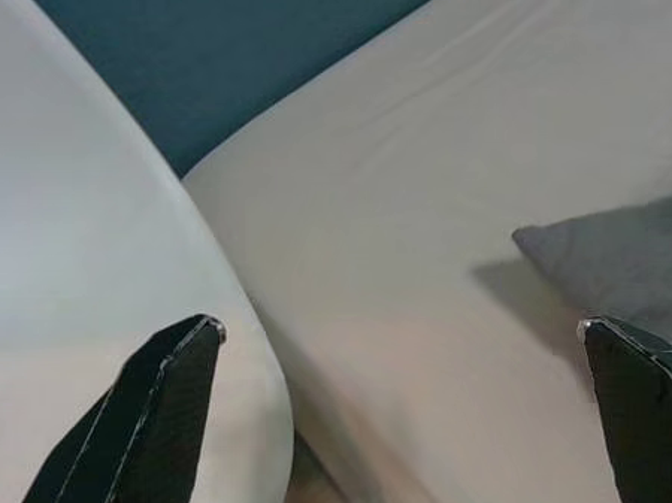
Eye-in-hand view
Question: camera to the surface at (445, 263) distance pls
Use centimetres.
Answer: 51.1cm.

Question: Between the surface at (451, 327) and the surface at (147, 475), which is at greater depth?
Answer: The surface at (451, 327).

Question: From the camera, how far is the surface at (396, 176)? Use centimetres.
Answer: About 60.0cm.

